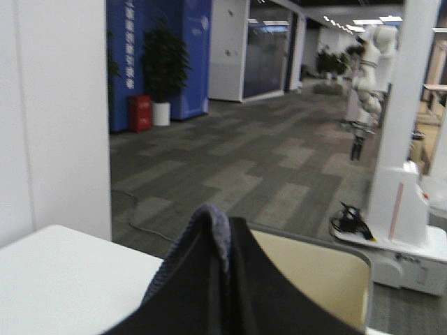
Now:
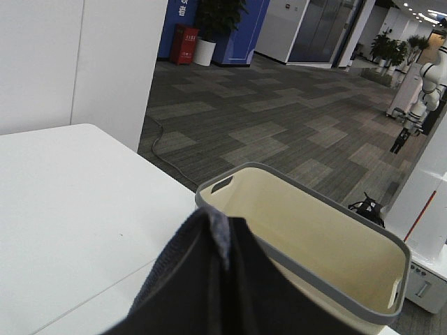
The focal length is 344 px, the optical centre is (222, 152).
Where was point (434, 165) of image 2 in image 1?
[392, 160]
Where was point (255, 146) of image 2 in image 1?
[231, 188]
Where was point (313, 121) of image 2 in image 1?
[280, 147]
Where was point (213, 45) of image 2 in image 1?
[168, 104]
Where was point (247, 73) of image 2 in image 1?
[207, 121]
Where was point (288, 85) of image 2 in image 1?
[247, 120]
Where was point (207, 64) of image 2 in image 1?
[167, 123]
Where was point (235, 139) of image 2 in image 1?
[209, 186]
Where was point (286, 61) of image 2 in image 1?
[241, 99]
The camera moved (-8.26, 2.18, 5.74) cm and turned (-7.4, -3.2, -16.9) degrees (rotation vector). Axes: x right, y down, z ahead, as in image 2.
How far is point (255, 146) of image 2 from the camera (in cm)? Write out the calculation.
In image 1: (231, 188)
Lens distortion: small
With the camera's turn undone = (231, 188) rotated by (7.4, 3.2, 16.9) degrees = (246, 148)
Shift in x = 246 - 255 = -9 px, too small to triangulate
Estimated depth ≈ 328.9 cm
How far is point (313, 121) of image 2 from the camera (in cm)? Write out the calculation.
In image 1: (280, 147)
Lens distortion: small
With the camera's turn undone = (280, 147) rotated by (7.4, 3.2, 16.9) degrees = (306, 123)
Shift in x = 306 - 313 = -7 px, too small to triangulate
Estimated depth ≈ 450.5 cm
